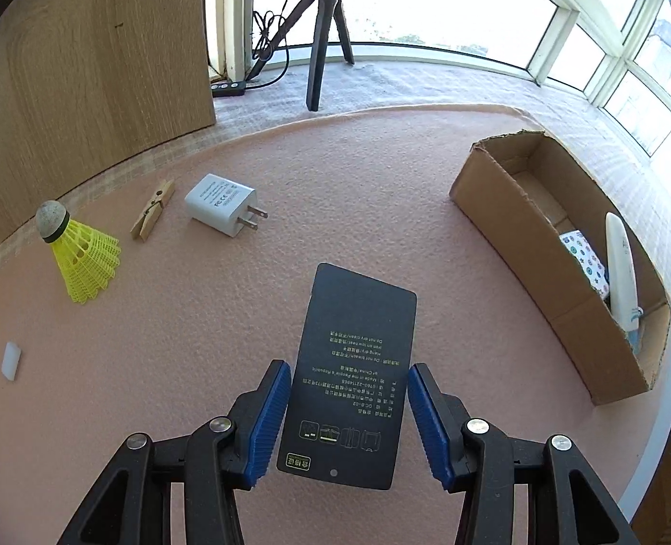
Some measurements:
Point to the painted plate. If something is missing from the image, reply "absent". absent
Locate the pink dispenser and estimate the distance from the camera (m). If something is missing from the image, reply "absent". absent
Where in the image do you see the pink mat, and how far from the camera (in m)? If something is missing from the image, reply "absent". 300,202, 0.23 m
